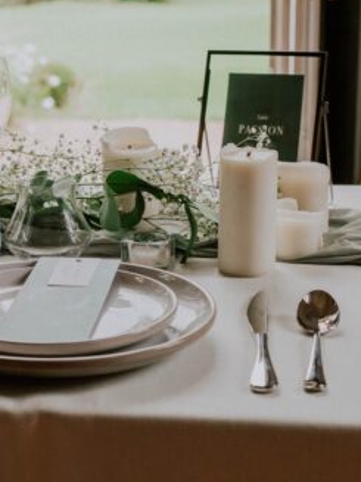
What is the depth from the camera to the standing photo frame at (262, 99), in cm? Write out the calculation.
Edges: (199, 105), (328, 105)
Actual size across the line of sight ≈ 19.9 cm
Size in pixels = 328 − 199 = 129 px
Focal length ≈ 990 px
Depth = focal length × actual size / size in pixels = 990 × 19.9 / 129 = 152.7 cm
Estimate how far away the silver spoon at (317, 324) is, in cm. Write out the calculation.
Edges: (318, 289), (318, 392)
Actual size across the line of sight ≈ 11.2 cm
Size in pixels = 392 − 289 = 103 px
Depth = focal length × actual size / size in pixels = 990 × 11.2 / 103 = 107.7 cm
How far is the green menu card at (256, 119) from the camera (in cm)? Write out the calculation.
Edges: (281, 74), (281, 160)
Actual size across the line of sight ≈ 13.4 cm
Size in pixels = 160 − 74 = 86 px
Depth = focal length × actual size / size in pixels = 990 × 13.4 / 86 = 154.3 cm
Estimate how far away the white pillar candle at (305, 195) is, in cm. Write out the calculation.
Edges: (323, 164), (324, 231)
Actual size across the line of sight ≈ 9.7 cm
Size in pixels = √((324 − 323)² + (231 − 164)²) = 67 px
Depth = focal length × actual size / size in pixels = 990 × 9.7 / 67 = 143.3 cm
